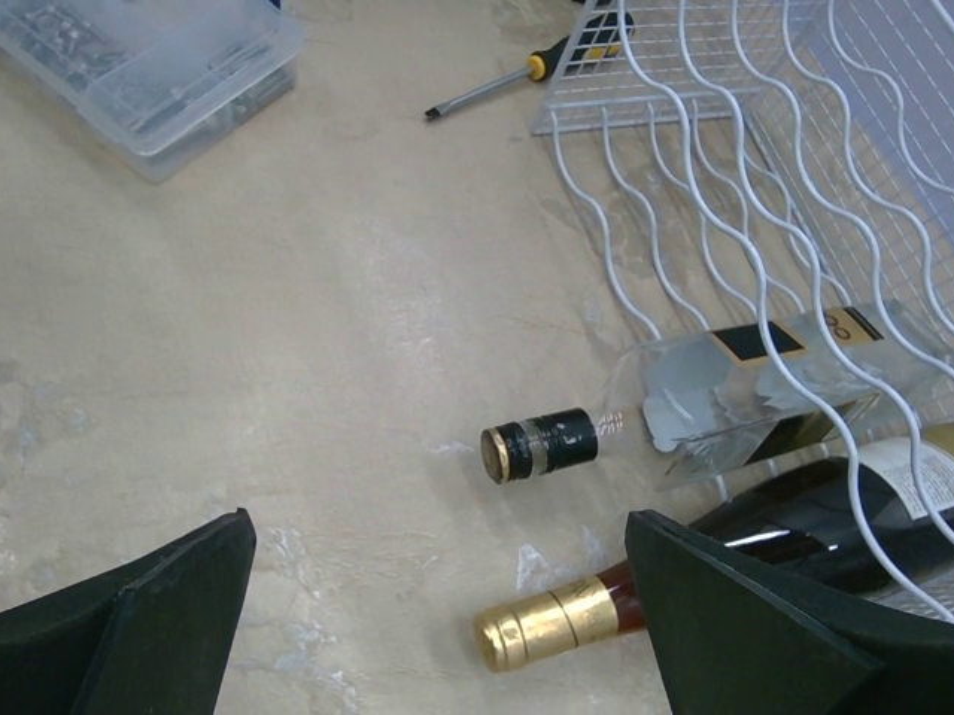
Q1. Would shifting the bottle near column 787, row 522 a little to the left in the picture bring it closer to the gold foil cap near column 562, row 618 there?
A1. yes

Q2. Switching this landscape shot to portrait by rotating it 90 degrees to the right, is the gold foil cap near column 562, row 618 above or below the bottle near column 787, row 522?
A2. above

